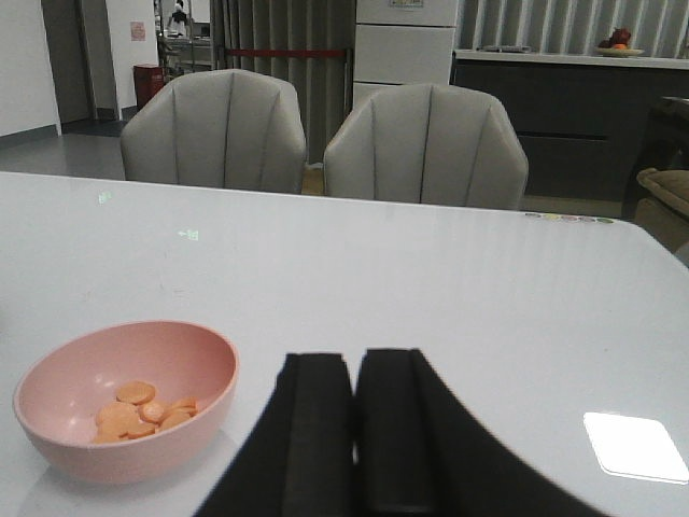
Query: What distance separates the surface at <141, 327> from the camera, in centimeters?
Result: around 40.3 cm
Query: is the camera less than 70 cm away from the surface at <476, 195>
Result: nope
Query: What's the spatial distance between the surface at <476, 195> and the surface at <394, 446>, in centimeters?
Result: around 123.3 cm
